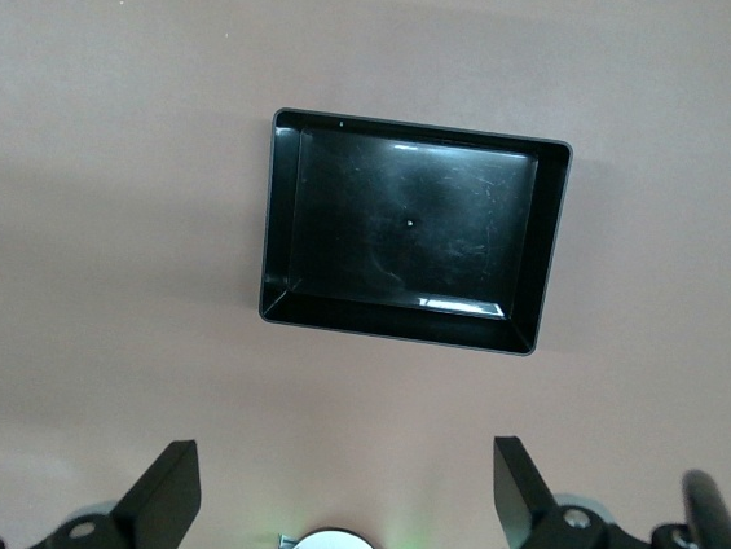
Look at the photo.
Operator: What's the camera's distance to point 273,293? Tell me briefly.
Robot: 61.8cm from the camera.
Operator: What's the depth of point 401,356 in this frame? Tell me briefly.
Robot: 68.5cm.
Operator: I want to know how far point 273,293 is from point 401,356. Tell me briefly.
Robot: It comes to 19.6cm.
